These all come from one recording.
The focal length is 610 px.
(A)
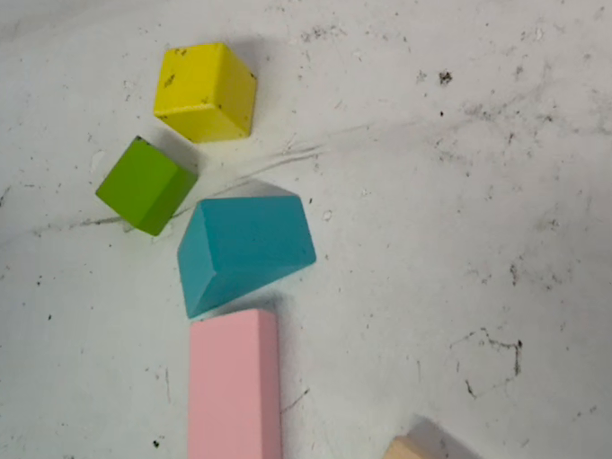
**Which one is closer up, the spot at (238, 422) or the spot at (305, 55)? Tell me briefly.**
The spot at (238, 422) is the nearer one.

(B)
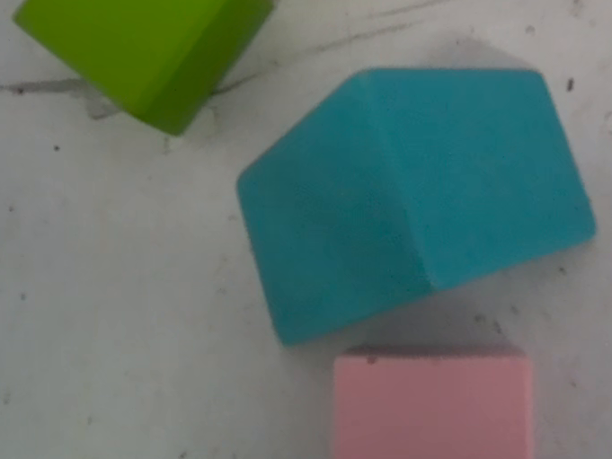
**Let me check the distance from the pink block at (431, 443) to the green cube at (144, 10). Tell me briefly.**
~78 millimetres

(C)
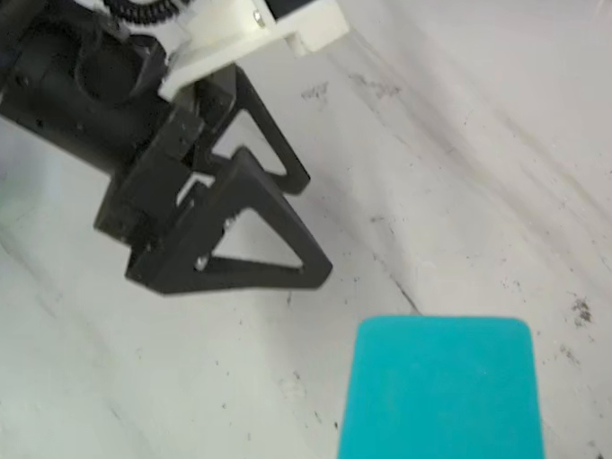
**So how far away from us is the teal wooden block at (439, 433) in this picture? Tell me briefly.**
About 88 millimetres from the camera.

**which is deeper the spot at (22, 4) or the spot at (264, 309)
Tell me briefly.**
That would be the spot at (264, 309).

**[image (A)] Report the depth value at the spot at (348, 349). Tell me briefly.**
Looks like 234 millimetres.

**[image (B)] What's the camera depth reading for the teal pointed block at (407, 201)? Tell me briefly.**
Its depth is about 79 millimetres.

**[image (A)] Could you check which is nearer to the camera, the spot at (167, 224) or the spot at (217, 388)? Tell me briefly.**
The spot at (217, 388) sits closer.

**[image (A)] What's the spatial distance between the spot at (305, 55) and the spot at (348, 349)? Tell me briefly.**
126 millimetres or so.

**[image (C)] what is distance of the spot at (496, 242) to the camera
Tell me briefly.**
The camera is 463 millimetres from the spot at (496, 242).

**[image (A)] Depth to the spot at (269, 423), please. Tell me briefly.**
Around 230 millimetres.

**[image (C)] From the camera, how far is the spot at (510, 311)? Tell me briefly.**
435 millimetres, roughly.

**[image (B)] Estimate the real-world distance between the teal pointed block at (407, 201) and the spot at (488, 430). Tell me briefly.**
That's roughly 34 millimetres.

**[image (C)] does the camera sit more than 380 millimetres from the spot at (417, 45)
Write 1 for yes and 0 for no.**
1

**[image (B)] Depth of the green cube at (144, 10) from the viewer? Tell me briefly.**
Maybe 105 millimetres.

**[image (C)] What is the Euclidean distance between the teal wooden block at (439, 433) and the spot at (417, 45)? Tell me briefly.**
Looks like 523 millimetres.

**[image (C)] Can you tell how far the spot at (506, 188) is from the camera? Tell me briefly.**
Its depth is about 488 millimetres.

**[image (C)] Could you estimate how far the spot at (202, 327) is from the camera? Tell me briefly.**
Its depth is about 424 millimetres.

